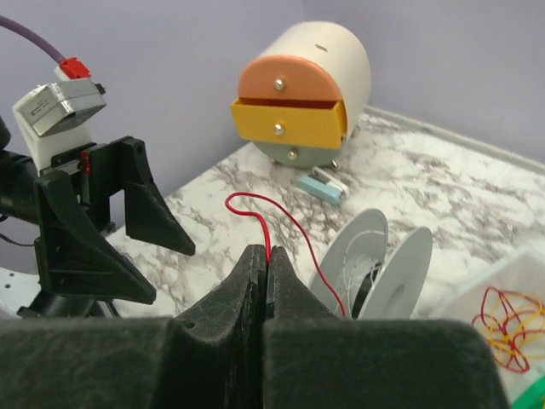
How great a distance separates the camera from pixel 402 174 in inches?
28.52

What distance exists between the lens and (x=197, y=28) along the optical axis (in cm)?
78.3

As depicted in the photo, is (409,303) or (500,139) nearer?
(409,303)

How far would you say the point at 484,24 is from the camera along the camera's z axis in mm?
606

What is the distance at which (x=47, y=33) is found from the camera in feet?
2.08

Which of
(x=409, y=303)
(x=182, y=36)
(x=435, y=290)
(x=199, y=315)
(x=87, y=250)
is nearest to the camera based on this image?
(x=199, y=315)

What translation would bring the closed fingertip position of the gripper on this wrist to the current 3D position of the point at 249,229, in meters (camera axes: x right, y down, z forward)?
(-0.042, 0.029, 0.568)

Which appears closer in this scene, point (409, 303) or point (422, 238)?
point (422, 238)

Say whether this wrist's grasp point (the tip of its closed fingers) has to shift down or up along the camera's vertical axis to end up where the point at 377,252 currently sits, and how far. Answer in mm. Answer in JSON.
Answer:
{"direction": "down", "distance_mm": 41}

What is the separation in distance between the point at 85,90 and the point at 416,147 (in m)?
0.68

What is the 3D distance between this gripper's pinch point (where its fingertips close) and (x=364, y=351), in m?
0.12

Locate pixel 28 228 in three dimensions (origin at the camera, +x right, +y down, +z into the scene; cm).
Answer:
(-49.1, 4.9, 75.0)

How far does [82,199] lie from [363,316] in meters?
0.27

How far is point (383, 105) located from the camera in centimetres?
89.9

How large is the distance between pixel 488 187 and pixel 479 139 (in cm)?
14.0

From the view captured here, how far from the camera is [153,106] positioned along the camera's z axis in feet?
2.61

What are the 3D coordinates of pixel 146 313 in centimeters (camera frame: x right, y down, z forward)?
(-21.7, 18.8, 63.7)

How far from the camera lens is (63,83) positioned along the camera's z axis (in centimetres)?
24.6

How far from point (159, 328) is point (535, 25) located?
2.354ft

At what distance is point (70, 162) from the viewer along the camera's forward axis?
0.29m

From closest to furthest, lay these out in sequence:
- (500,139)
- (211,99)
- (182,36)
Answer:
1. (500,139)
2. (182,36)
3. (211,99)

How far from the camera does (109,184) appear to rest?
1.067 feet

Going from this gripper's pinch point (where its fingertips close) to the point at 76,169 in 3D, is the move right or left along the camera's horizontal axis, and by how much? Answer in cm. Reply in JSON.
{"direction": "left", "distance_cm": 15.0}

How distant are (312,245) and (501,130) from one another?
0.43 m

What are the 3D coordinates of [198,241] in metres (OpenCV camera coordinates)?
(-0.144, 0.073, 0.728)

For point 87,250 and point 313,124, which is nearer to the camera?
point 87,250

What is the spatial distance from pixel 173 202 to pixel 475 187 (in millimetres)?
617
